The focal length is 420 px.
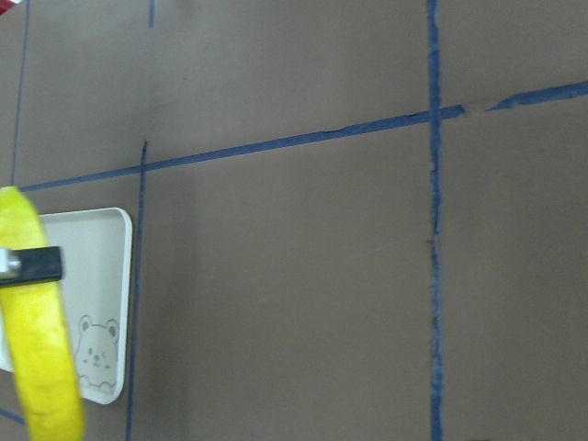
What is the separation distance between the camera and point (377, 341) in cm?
38.0

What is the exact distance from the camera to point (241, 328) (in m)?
0.47

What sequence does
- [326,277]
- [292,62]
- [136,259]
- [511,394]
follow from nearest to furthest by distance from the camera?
[511,394] → [326,277] → [292,62] → [136,259]

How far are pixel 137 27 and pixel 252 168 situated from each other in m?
0.33

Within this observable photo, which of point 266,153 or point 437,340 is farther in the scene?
point 266,153

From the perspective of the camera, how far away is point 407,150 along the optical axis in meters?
0.38

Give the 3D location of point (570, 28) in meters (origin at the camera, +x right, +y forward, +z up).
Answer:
(0.207, 0.317, 0.143)

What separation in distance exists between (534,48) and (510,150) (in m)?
0.08

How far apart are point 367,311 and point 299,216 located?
0.12 m

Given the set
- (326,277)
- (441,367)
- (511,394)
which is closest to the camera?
(511,394)

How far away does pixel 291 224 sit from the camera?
443 mm

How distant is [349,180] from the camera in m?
0.41

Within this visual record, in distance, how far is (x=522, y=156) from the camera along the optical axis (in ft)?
1.07

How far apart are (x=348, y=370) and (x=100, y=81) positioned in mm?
580

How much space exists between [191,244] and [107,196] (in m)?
0.20

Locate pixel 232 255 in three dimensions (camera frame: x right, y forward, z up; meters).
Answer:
(-0.071, 0.484, -0.042)

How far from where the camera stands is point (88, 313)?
0.63 metres

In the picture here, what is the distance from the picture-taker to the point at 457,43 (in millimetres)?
363

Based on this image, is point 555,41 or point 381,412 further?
point 381,412

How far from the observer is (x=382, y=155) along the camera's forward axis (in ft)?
1.29

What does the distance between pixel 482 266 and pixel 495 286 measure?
1.7cm

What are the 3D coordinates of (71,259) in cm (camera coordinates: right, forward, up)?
(-35.5, 67.3, -6.4)
